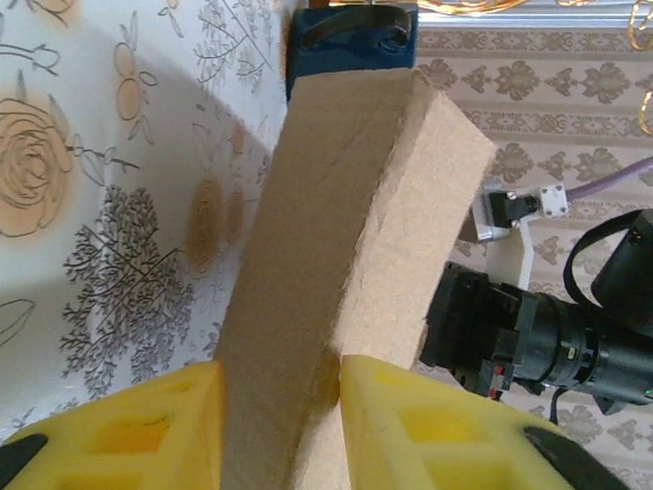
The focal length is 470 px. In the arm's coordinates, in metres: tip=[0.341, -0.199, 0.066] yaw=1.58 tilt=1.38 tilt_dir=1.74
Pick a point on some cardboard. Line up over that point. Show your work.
Cardboard: at (379, 167)
Where the gripper would land: (284, 380)
Offset right in the picture: about 0.017 m
Offset up in the picture: about 0.041 m
Picture right, in the arm's axes = (cos(yaw), sin(yaw)) = (cos(1.58), sin(1.58)) = (-0.009, 1.000)
Picture up, in the arm's axes = (-sin(yaw), cos(yaw)) = (-1.000, -0.009)
Move = offset right * picture right + offset up * picture up = 0.017 * (-0.009, 1.000) + 0.041 * (-1.000, -0.009) = (-0.041, 0.017) m
Target = tip + move = (0.341, -0.199) + (-0.041, 0.017) = (0.300, -0.182) m
Length of the move = sqrt((-0.041)^2 + 0.017^2) = 0.044 m
Lined up before moving (within 0.02 m)? 0.044 >= 0.02, so no
